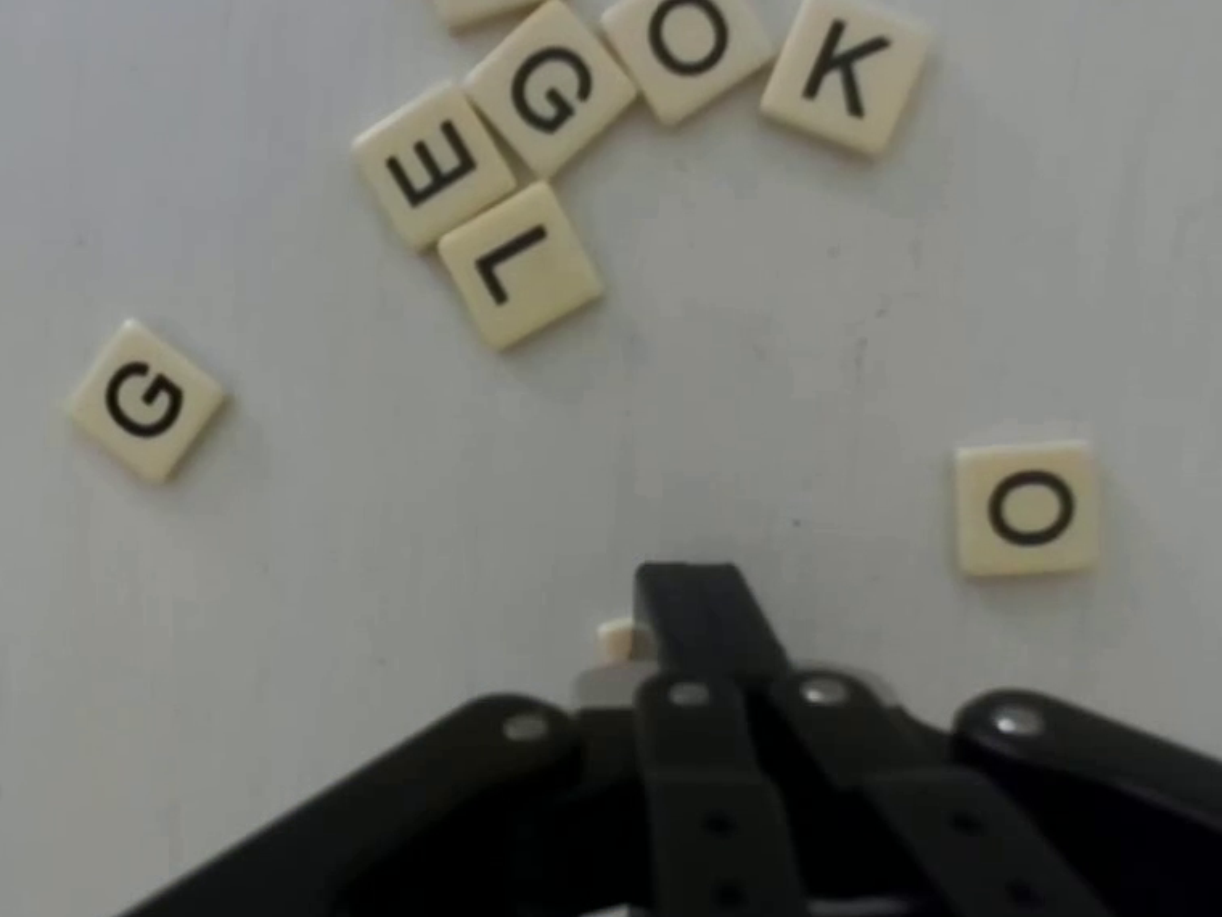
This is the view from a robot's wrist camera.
Q: If the picture were rotated 90 degrees to the left, would the partly hidden tile at (552, 89) sit below or above the block at (852, 57)?
A: Below
Q: If the block at (852, 57) tows the partly hidden tile at (552, 89) behind it, which way is the pair heading in the image, left or right?
A: Right
